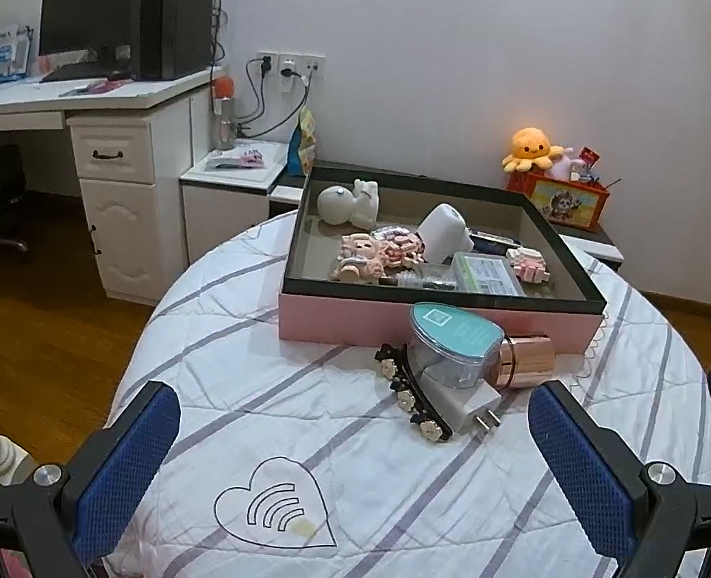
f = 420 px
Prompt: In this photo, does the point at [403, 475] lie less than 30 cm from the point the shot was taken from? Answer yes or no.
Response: Yes

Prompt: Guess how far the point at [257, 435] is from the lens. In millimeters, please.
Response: Estimated at 254 mm.

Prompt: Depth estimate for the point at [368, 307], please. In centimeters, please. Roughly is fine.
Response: Depth: 32 cm.

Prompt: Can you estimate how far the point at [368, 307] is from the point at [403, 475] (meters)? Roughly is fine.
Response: Estimated: 0.13 m.

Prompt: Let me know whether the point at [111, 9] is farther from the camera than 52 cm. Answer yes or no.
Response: Yes

